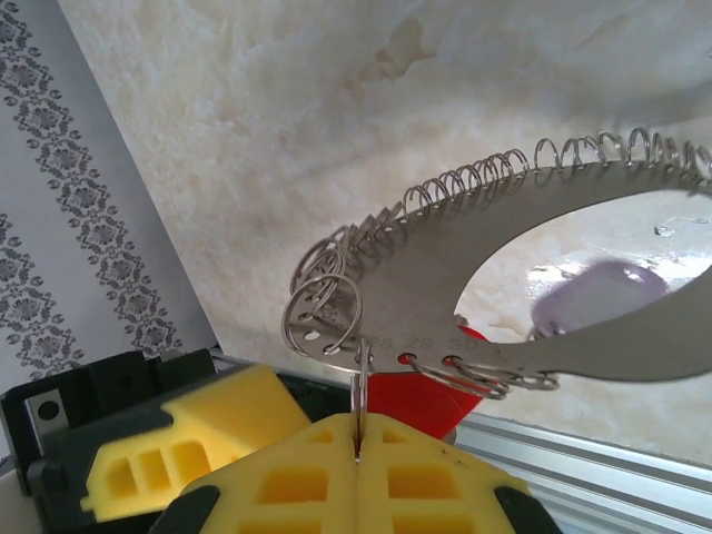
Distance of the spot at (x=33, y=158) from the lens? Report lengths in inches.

24.1 inches.

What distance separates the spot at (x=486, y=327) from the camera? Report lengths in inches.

12.4 inches.

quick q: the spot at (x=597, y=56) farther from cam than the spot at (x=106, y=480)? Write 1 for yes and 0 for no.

1

